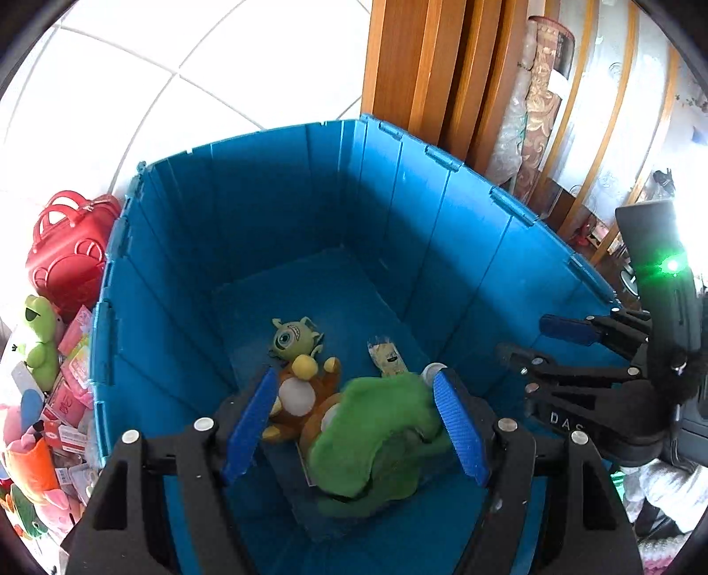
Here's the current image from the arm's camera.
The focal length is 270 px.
[INFO] far object the spot at pixel (233, 319) vs the spot at pixel (442, 383): the spot at pixel (233, 319)
[INFO] the spot at pixel (407, 417) or the spot at pixel (291, 434) farther away: the spot at pixel (291, 434)
[INFO] the spot at pixel (348, 354) depth from viewpoint: 44.8 cm
[INFO] far object the spot at pixel (377, 149) vs the spot at pixel (159, 251): the spot at pixel (377, 149)
